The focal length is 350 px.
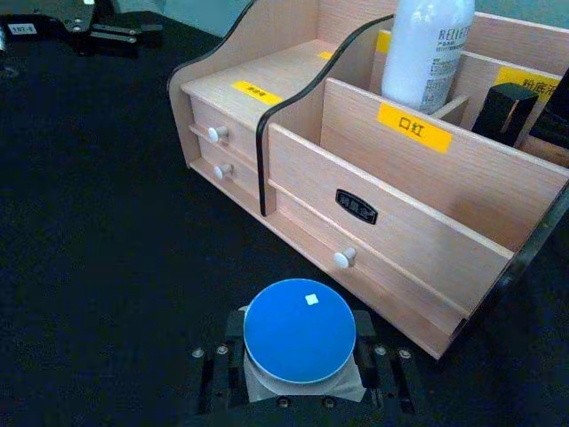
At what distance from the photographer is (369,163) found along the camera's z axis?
0.260 metres

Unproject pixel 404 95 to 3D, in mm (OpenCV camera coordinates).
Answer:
(79, -77, 226)

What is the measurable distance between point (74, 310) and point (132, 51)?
0.721 ft

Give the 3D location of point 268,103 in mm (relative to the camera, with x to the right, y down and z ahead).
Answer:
(-11, -85, 269)

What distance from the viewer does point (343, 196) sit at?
0.210 meters

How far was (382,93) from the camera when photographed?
24.1 centimetres

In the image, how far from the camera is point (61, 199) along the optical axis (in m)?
0.315

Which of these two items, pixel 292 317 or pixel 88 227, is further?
pixel 88 227

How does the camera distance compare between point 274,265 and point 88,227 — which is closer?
point 274,265

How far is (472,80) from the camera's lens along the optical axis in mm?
235

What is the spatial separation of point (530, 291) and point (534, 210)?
0.283 feet

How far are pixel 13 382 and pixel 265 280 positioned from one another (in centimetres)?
16.1

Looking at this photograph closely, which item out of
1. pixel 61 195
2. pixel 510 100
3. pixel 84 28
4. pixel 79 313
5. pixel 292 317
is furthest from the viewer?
pixel 61 195

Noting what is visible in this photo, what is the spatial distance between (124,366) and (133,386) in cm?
1.5

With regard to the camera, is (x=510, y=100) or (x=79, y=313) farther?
(x=79, y=313)

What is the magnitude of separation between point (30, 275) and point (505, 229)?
0.323 meters

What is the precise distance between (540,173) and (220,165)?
230mm

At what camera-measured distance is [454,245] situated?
0.553 feet

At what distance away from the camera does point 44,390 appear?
0.654 ft

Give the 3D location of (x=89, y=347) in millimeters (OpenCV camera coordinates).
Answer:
(-121, 84, 218)

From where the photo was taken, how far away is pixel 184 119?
31.2 centimetres

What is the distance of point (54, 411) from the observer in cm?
19.1

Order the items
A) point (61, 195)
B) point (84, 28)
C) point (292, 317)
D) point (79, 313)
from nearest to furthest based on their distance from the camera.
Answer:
point (292, 317) < point (79, 313) < point (84, 28) < point (61, 195)
